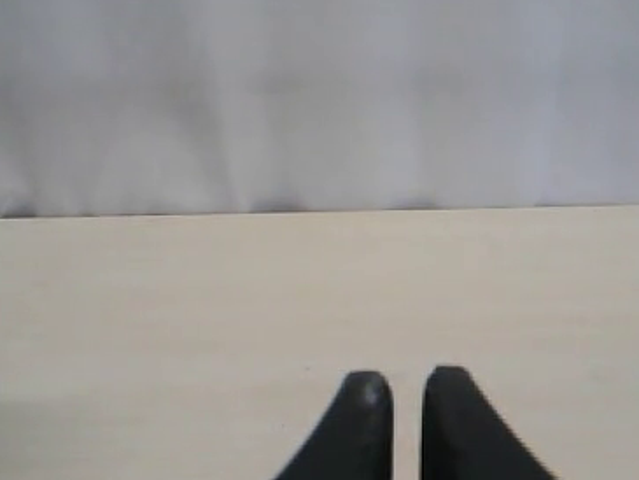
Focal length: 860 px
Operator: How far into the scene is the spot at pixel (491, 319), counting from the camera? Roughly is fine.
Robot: The depth is 0.55 m.
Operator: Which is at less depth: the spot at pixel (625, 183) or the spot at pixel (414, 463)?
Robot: The spot at pixel (414, 463), it seems.
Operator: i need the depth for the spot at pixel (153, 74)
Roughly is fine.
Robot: Its depth is about 0.67 m.
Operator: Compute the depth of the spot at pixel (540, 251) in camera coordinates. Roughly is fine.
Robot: Maybe 0.64 m.
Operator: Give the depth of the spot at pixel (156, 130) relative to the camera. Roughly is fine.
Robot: 0.70 m from the camera.
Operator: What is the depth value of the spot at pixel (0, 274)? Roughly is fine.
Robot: Roughly 0.65 m from the viewpoint.
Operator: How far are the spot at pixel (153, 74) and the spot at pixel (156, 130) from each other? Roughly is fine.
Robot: It's about 0.05 m.
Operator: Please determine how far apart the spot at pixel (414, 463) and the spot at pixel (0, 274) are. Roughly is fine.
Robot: Approximately 0.36 m.
